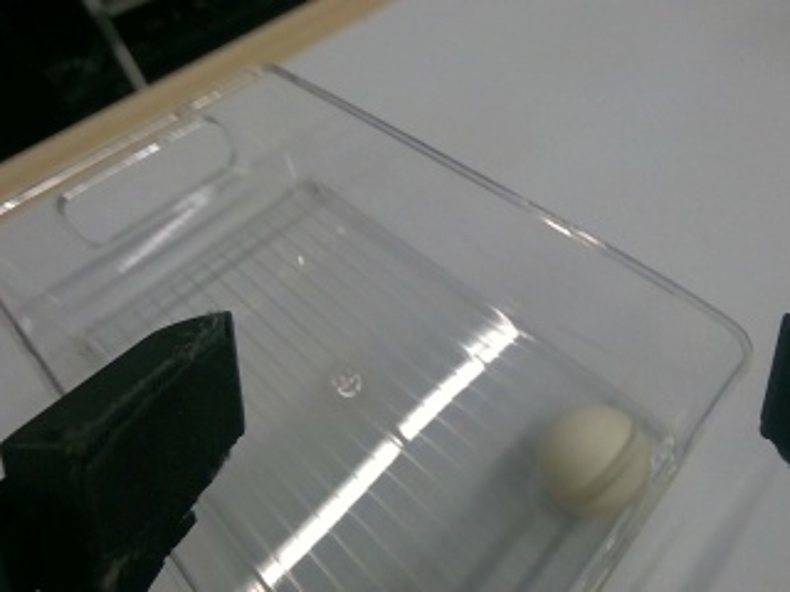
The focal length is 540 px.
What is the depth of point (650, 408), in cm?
23.8
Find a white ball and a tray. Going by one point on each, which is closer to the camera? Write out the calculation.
White ball: pixel (593, 445), depth ~ 18.3 cm
Tray: pixel (445, 316), depth ~ 27.0 cm
Compare the depths: 18.3 < 27.0
Answer: white ball
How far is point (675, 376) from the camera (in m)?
0.246
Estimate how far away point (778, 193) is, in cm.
31.0
